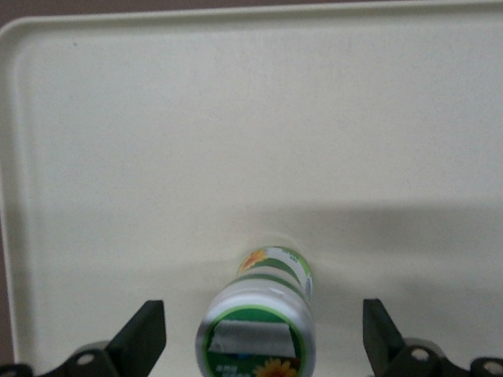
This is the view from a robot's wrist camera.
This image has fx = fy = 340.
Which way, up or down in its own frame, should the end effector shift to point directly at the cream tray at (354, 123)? Up.
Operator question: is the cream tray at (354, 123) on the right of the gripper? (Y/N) Y
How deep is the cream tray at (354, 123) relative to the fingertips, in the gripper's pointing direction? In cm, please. Roughly 7.5 cm.
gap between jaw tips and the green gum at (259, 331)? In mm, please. approx 14 mm
